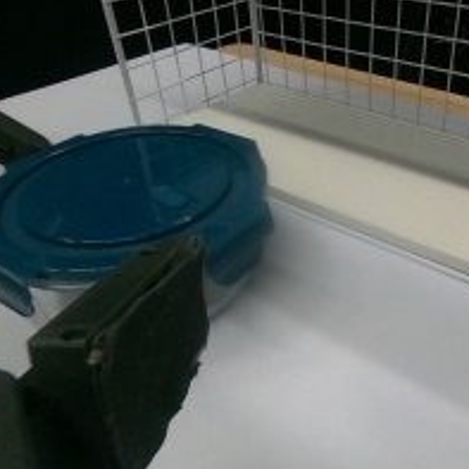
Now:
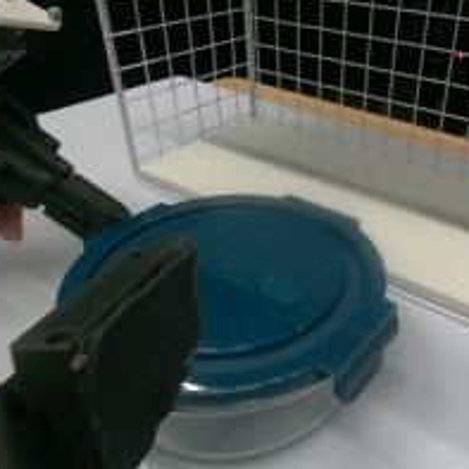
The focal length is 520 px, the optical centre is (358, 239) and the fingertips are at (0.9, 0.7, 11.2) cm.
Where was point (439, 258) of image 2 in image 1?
[443, 218]
